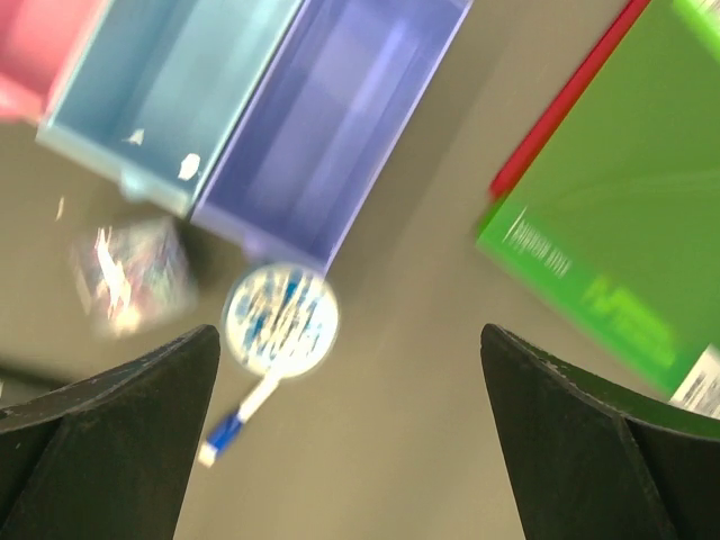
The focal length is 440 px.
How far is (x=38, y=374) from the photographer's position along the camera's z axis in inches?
11.21

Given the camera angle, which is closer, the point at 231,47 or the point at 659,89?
the point at 231,47

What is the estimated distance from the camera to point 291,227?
0.298 meters

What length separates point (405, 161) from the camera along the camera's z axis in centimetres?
30.8

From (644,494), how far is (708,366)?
0.395 metres

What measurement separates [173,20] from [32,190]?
0.446 ft

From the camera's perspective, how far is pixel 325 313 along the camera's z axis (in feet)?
0.795

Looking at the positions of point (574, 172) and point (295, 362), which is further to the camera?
point (574, 172)

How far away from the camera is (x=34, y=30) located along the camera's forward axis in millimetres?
254

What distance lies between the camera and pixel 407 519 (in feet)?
1.160

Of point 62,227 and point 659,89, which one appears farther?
point 659,89

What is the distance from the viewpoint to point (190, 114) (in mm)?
276

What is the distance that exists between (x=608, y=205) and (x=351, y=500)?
30.0cm

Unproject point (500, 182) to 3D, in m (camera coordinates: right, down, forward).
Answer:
(0.101, -0.066, 0.319)

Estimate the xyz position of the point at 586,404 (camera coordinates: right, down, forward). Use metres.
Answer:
(0.043, 0.025, 0.083)

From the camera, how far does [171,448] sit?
0.110 metres

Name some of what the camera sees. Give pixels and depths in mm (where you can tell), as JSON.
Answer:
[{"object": "round blue-grey tin", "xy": [281, 318], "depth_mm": 238}, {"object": "clear plastic clip box", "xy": [129, 275]}, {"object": "blue-white pen", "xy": [239, 414], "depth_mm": 309}, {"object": "purple-blue translucent plastic tray", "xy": [338, 113], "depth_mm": 292}]

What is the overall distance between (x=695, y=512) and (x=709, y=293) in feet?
1.269
